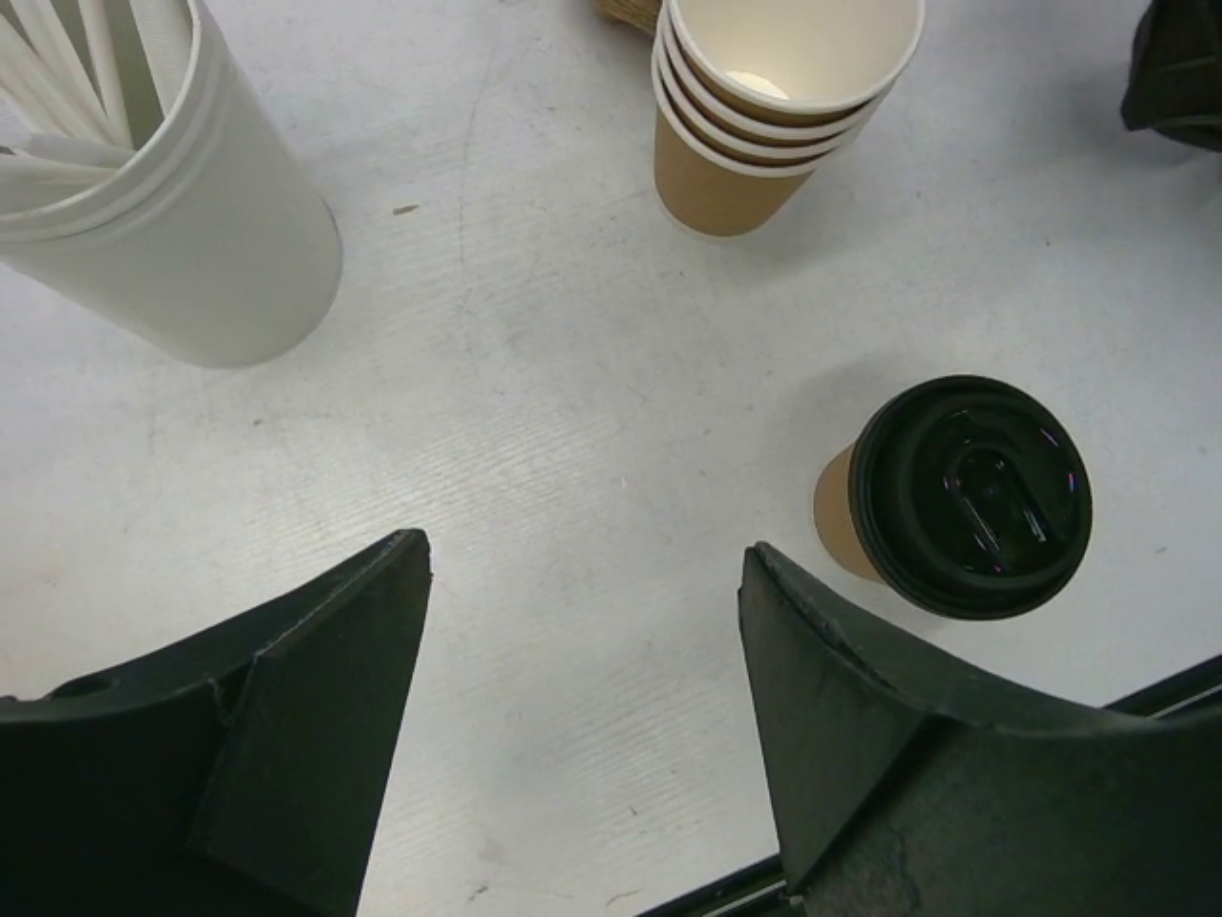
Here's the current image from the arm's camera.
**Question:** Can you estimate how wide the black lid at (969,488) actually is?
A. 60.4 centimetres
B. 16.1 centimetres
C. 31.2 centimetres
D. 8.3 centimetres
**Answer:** D

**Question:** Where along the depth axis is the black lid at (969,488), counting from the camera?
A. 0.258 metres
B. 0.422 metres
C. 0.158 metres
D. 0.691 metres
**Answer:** A

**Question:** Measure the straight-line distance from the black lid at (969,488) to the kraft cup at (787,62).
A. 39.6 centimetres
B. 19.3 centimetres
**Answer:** B

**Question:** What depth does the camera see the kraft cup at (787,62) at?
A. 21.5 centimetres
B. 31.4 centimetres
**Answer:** B

